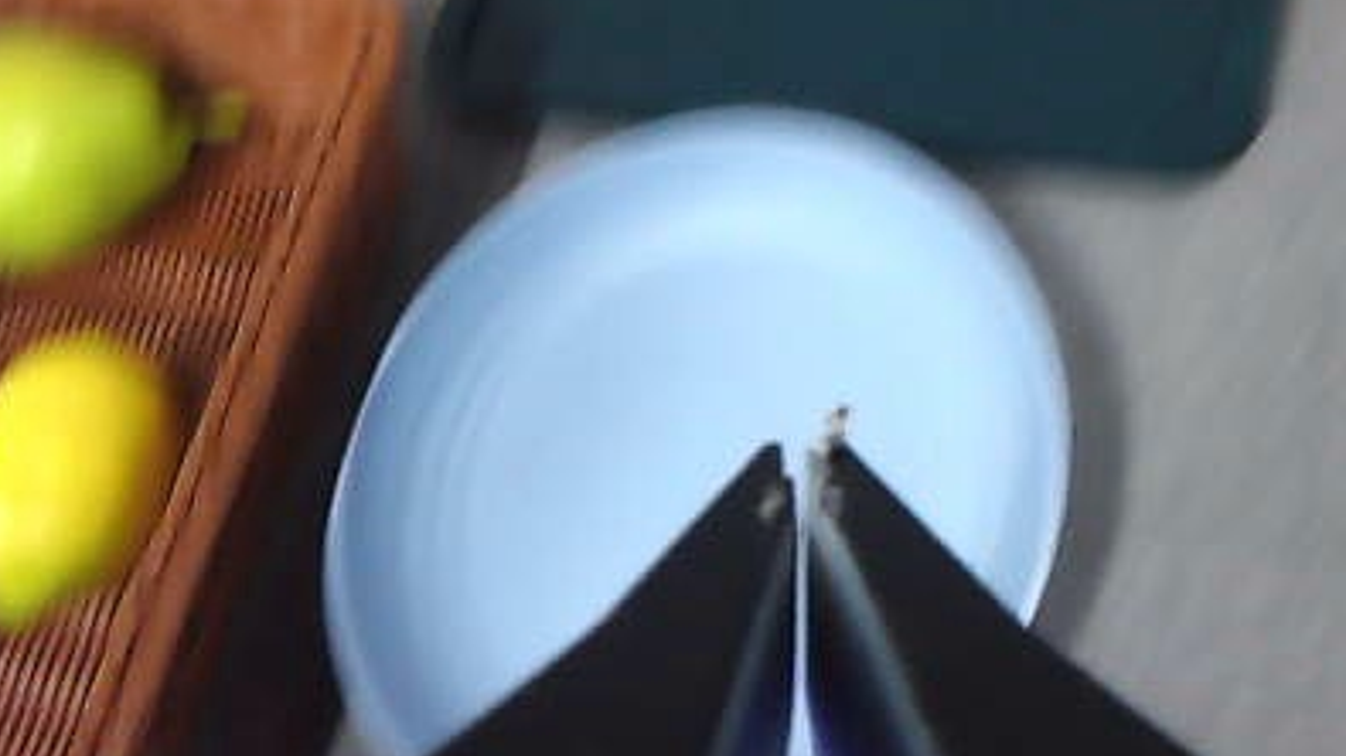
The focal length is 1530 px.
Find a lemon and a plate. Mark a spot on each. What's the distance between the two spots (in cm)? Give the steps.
Lemon: at (63, 478), depth ≈ 41.8 cm
Plate: at (734, 274), depth ≈ 43.5 cm
Gap in the image plane ≈ 18.9 cm
Depth gap = 43.5 - 41.8 = 1.7 cm
Total distance = √(gap in the image plane² + depth gap²) = √(18.9² + 1.7²) = 19.0 cm
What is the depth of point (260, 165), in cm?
50.6
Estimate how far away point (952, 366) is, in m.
0.397
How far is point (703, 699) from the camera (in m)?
0.087
